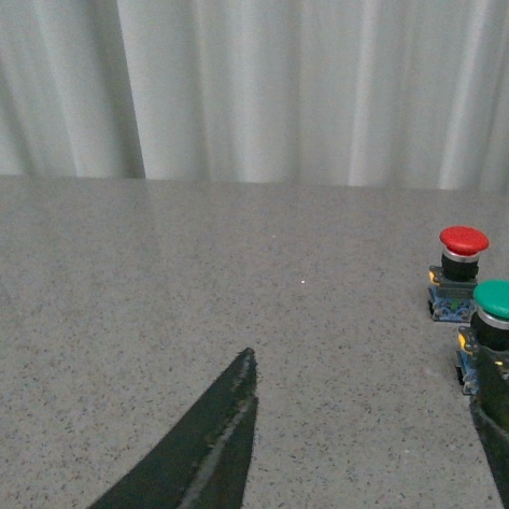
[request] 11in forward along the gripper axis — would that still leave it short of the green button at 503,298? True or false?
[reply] false
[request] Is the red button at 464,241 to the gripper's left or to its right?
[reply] right
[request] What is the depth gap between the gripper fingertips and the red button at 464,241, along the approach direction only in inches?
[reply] 8.8in
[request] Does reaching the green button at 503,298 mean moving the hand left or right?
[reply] right
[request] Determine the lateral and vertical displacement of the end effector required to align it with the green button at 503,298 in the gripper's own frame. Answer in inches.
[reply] 4.1in to the right; 3.1in down
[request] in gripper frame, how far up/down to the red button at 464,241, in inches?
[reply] 3.3in down
